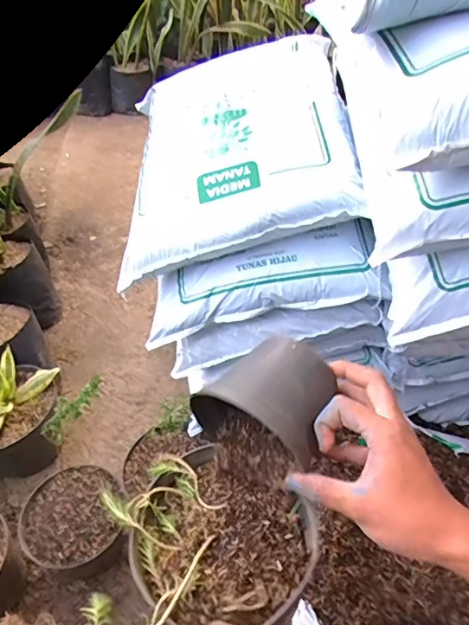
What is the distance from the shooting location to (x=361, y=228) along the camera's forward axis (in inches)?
24.39

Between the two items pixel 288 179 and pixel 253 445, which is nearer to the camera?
pixel 253 445

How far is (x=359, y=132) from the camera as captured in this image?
23.28 inches

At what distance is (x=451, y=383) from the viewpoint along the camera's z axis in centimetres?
80.5

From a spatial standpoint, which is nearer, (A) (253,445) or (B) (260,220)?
(A) (253,445)

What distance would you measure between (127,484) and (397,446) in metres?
0.470

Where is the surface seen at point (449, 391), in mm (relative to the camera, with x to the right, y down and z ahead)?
(360, 133, 824)

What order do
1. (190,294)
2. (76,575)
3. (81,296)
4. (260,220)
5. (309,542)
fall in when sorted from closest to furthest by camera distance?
(309,542) < (260,220) < (190,294) < (76,575) < (81,296)

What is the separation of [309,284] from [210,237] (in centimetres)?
13.5

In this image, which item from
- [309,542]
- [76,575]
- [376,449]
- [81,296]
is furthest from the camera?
[81,296]

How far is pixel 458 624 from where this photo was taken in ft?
1.818

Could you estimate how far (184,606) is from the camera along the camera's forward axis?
1.363 ft

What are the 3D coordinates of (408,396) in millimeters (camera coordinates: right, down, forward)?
(285, 138, 803)

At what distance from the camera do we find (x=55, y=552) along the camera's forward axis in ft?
2.171

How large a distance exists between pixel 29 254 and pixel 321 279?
73.6 centimetres

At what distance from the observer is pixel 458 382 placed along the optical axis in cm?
80.3

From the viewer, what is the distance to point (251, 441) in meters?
0.469

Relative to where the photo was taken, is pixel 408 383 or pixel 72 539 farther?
pixel 408 383

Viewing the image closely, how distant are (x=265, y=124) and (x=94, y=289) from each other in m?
0.713

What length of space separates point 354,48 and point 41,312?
819mm

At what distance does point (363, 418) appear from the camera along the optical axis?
15.04 inches

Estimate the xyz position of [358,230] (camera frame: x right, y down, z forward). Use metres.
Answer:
(0.156, -0.103, 0.620)

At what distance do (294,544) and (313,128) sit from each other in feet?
1.564
